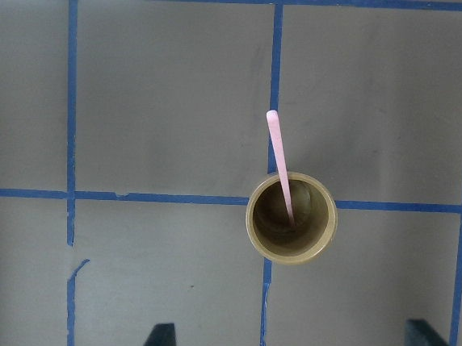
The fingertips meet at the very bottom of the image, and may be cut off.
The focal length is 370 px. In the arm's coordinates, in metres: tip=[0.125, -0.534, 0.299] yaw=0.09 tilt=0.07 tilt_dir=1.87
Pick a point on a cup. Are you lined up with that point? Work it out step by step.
Cup: at (283, 243)
Where the gripper would land: (277, 253)
Offset right in the image ≈ 0.007 m
Offset up in the image ≈ 0.000 m
Image right, in the arm's axes = (cos(yaw), sin(yaw)) = (cos(0.09), sin(0.09)) = (0.996, 0.090)
Image up, in the arm's axes = (-sin(yaw), cos(yaw)) = (-0.090, 0.996)
Move = offset right × image right + offset up × image up = 0.007 × (0.996, 0.090) + 0.000 × (-0.090, 0.996) = (0.007, 0.001) m
Target = tip + move = (0.125, -0.534) + (0.007, 0.001) = (0.132, -0.533) m
Distance to move = √(0.007² + 0.001²) = 0.007 m
Lined up (within 0.02 m)? 0.007 < 0.02, so yes
